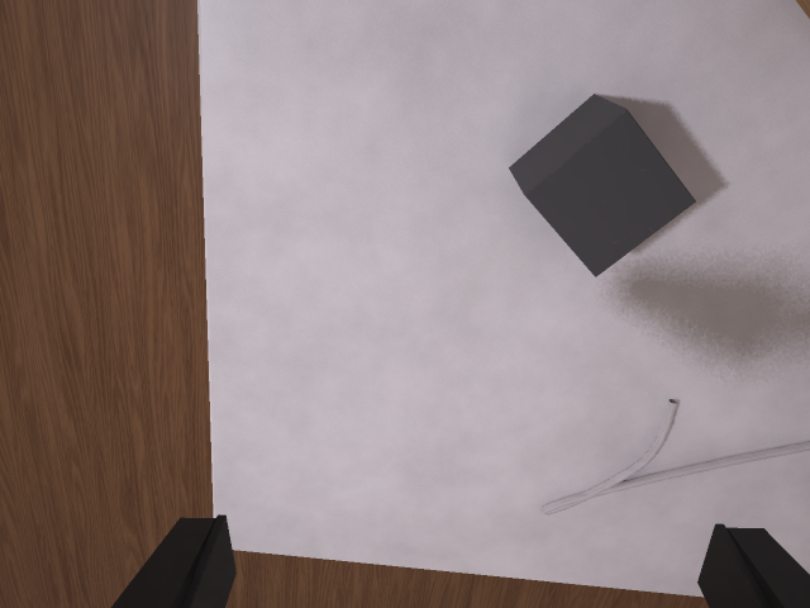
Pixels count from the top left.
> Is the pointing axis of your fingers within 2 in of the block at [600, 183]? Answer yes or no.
No
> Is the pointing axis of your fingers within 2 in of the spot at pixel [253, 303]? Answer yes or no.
No
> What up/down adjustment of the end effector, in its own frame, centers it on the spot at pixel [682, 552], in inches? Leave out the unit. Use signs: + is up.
-9.7
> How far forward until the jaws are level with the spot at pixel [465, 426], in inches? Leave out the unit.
8.7
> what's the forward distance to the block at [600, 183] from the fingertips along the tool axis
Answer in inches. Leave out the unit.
6.7
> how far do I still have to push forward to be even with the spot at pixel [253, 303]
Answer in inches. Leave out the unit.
8.8
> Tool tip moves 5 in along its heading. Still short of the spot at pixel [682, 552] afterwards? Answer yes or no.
Yes
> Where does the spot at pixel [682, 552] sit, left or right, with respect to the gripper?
right
